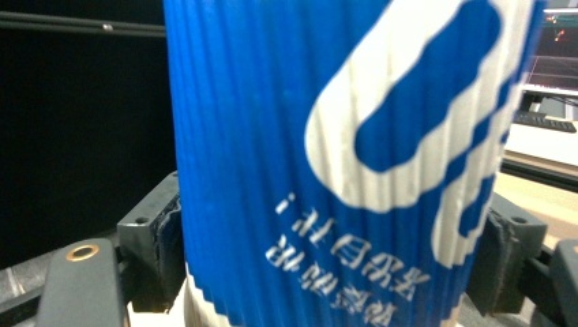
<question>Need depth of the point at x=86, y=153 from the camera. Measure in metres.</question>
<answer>About 1.101 metres.</answer>
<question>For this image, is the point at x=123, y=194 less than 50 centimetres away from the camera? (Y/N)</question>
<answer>N</answer>
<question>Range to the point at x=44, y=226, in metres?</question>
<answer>It's 1.087 metres away.</answer>
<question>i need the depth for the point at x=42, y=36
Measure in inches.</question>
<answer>I'd estimate 35.0 inches.</answer>
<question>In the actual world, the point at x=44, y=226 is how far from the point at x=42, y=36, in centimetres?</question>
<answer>About 67.1 centimetres apart.</answer>
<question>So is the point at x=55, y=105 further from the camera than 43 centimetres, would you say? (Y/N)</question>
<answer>Y</answer>
